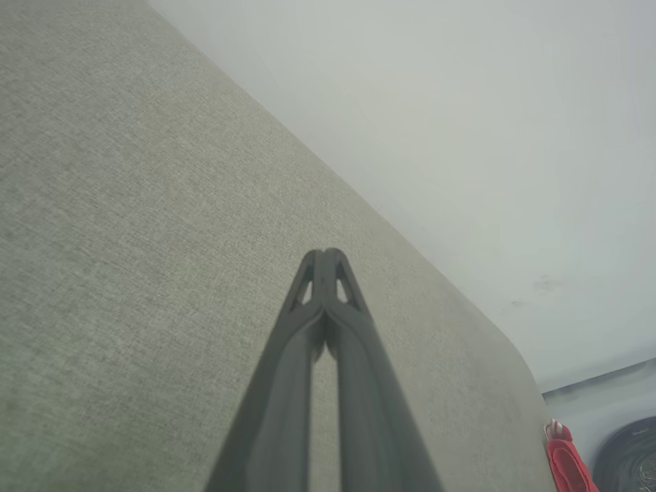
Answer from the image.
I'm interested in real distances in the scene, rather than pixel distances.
What's the spatial distance between the spot at (419,18) and the spot at (526,251)?
Answer:
Approx. 54.1 centimetres.
distance camera the spot at (137,186)
Answer:
Approx. 21.0 centimetres.
Please report how much more distance separates the camera from the spot at (436,102) than from the spot at (244,183).
Answer:
Approx. 28.4 centimetres.
What distance separates the spot at (590,326) from the camera?
Answer:
Approx. 89.5 centimetres.
What distance separates the spot at (419,18) from the camera?
Answer:
Approx. 49.5 centimetres.
When you look at this picture and think about how far things are from the camera, which would you say is nearer, the spot at (395,93) or the spot at (526,251)?
Answer:
The spot at (395,93).
Please give distance of the spot at (244,183) from the spot at (436,102).
Answer:
Approx. 43.2 centimetres.
Report the point-to-point distance between the spot at (395,93) and the spot at (590,326).
Answer:
Approx. 84.0 centimetres.
